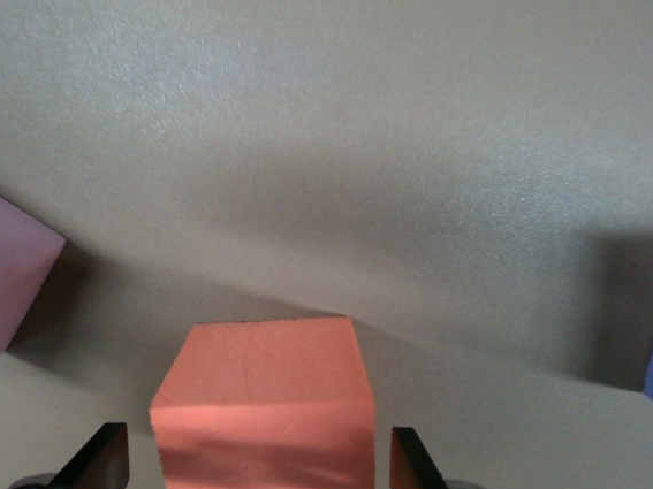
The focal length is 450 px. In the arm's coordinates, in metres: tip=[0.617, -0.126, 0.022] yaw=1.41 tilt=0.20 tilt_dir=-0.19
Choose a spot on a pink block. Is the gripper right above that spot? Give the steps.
Pink block: pixel (263, 407)
Where the gripper would land: (260, 449)
Error right in the image ≈ 0.004 m
Error up in the image ≈ 0.037 m
Image right, in the arm's axes = (cos(yaw), sin(yaw)) = (cos(1.41), sin(1.41)) = (0.160, 0.987)
Image up, in the arm's axes = (-sin(yaw), cos(yaw)) = (-0.987, 0.160)
Move = error right * image right + error up * image up = 0.004 * (0.160, 0.987) + 0.037 * (-0.987, 0.160) = (-0.036, 0.010) m
Target = tip + move = (0.617, -0.126) + (-0.036, 0.010) = (0.581, -0.116) m
Length of the move = sqrt((-0.036)^2 + 0.010^2) = 0.037 m
Lined up (within 0.02 m)? 0.037 >= 0.02, so no
